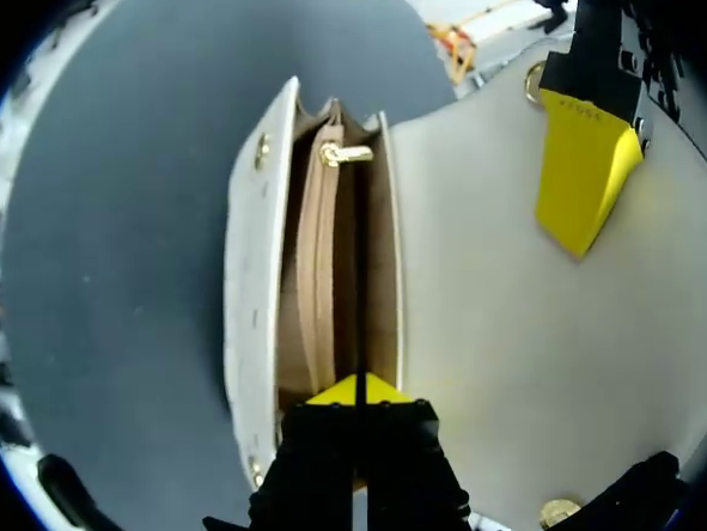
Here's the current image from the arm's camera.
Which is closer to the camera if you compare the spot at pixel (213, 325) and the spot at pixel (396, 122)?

The spot at pixel (213, 325) is nearer the lens.

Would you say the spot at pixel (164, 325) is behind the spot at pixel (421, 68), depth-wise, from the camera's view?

no

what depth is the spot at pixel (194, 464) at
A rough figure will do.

Close to 134 millimeters.

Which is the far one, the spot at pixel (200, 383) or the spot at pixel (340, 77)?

I'd go with the spot at pixel (340, 77).

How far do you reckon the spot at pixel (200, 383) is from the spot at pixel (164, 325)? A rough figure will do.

Close to 52 millimeters.

